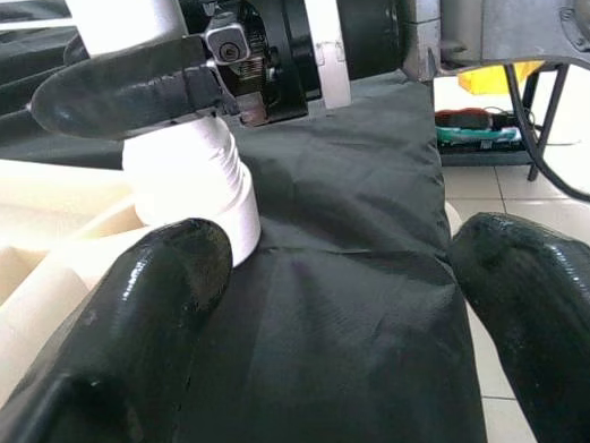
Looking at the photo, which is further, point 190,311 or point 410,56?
point 410,56

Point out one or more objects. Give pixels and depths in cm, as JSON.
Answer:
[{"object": "socket", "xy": [191, 182], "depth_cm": 18.6}]

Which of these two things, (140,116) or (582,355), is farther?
(140,116)

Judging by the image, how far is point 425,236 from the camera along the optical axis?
0.713ft

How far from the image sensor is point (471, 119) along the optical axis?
3.037 feet

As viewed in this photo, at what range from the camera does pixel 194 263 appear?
3.12 inches

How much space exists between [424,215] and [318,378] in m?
0.10

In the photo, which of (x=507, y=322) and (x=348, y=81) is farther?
(x=348, y=81)

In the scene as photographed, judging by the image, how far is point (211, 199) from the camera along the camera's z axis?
19.3 cm

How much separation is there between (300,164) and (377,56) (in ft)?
0.40

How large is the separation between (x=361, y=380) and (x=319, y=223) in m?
0.08

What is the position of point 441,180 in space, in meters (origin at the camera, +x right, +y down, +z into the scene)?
(0.080, -0.022, 0.249)

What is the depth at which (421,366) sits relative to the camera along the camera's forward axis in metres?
0.17

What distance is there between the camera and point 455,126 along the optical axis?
0.94 m

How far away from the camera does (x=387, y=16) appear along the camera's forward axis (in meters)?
0.14

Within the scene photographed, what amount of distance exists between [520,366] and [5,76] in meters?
0.46

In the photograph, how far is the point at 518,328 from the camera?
7.5cm

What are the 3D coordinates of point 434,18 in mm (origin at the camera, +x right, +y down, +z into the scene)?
(44, -65, 144)
